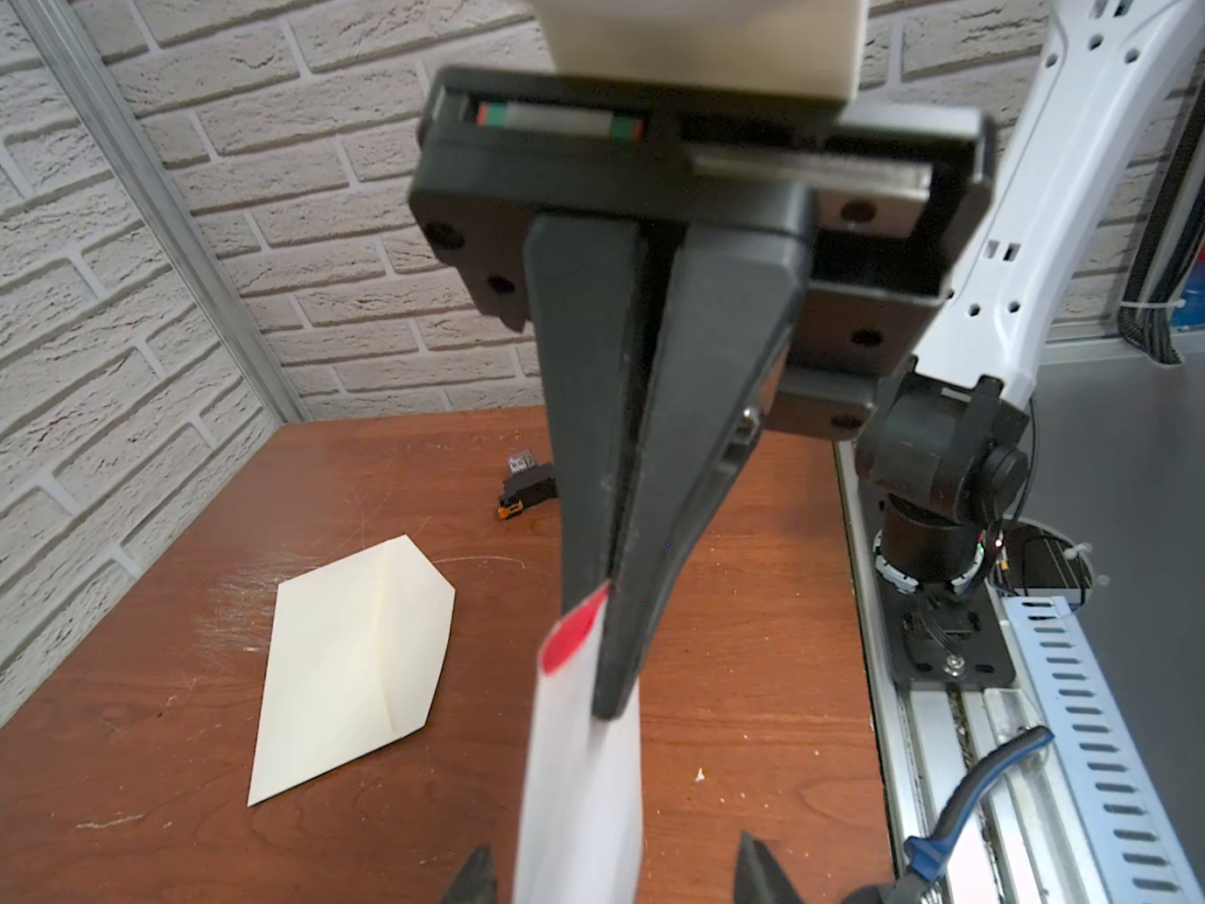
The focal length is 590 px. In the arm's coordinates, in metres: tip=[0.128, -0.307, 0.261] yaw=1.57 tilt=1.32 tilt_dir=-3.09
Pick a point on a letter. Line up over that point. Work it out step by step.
Letter: pixel (584, 830)
Going straight down, the gripper lands at: (613, 874)
Gap right in the picture ≈ -0.003 m
Gap up in the picture ≈ 0.003 m
Picture right, in the arm's axes = (cos(yaw), sin(yaw)) = (cos(1.57), sin(1.57)) = (0.001, 1.000)
Picture up, in the arm's axes = (-sin(yaw), cos(yaw)) = (-1.000, 0.001)
Move = gap right × picture right + gap up × picture up = -0.003 × (0.001, 1.000) + 0.003 × (-1.000, 0.001) = (-0.003, -0.003) m
Target = tip + move = (0.128, -0.307) + (-0.003, -0.003) = (0.125, -0.310) m
Distance to move = √((-0.003)² + (-0.003)²) = 0.004 m
Lined up before moving (within 0.02 m)? 0.004 < 0.02, so yes
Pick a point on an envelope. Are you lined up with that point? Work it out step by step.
Envelope: pixel (347, 666)
Going straight down, the gripper lands at: (613, 874)
Gap right in the picture ≈ -0.269 m
Gap up in the picture ≈ 0.261 m
Picture right, in the arm's axes = (cos(yaw), sin(yaw)) = (cos(1.57), sin(1.57)) = (0.001, 1.000)
Picture up, in the arm's axes = (-sin(yaw), cos(yaw)) = (-1.000, 0.001)
Move = gap right × picture right + gap up × picture up = -0.269 × (0.001, 1.000) + 0.261 × (-1.000, 0.001) = (-0.261, -0.269) m
Target = tip + move = (0.128, -0.307) + (-0.261, -0.269) = (-0.133, -0.576) m
Distance to move = √((-0.261)² + (-0.269)²) = 0.375 m
Lined up (within 0.02 m)? 0.375 ≥ 0.02, so no
